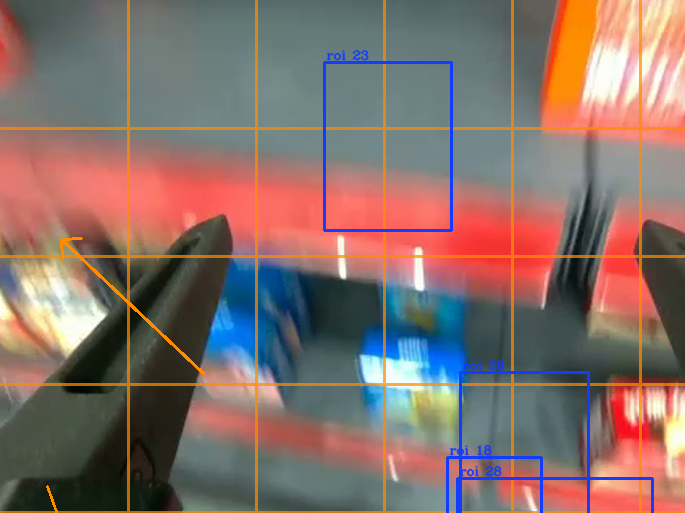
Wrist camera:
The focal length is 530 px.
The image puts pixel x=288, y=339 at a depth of fifty-seven centimetres.
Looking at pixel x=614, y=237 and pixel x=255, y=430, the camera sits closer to pixel x=614, y=237.
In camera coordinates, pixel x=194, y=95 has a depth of twenty-nine centimetres.
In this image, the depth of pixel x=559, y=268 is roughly twenty-three centimetres.
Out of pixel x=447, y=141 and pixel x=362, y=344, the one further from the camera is pixel x=362, y=344.
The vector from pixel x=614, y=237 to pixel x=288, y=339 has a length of forty-one centimetres.
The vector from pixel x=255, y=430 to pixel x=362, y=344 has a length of fifteen centimetres.
